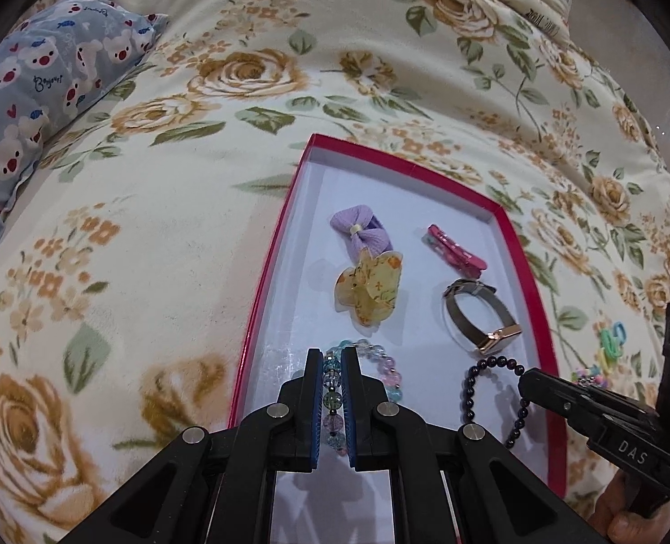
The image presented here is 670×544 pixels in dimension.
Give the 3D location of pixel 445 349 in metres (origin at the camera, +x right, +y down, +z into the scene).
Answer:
(0.073, 0.051, 0.167)

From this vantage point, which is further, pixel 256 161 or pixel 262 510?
pixel 256 161

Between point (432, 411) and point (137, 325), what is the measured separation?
0.188m

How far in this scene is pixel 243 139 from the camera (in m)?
0.272

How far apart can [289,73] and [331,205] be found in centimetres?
30.8

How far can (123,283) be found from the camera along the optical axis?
151 millimetres

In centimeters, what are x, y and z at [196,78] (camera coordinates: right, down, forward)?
(-21.8, -31.4, 32.0)

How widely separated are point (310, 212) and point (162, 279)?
11.6cm

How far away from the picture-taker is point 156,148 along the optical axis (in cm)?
24.0

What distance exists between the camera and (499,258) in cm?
24.4

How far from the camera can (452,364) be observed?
6.40 inches

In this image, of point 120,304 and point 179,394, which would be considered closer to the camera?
point 179,394

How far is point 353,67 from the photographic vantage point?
36.4 cm

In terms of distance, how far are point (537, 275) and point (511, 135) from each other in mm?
352

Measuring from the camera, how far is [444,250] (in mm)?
215

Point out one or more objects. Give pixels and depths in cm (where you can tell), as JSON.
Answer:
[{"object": "purple bow", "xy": [358, 230], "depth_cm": 18.6}, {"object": "small coloured hair ties", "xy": [612, 343]}, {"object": "red-rimmed tray", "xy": [513, 248], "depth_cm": 23.1}, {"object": "pastel bead bracelet", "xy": [376, 357]}]

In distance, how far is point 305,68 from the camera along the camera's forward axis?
0.354m
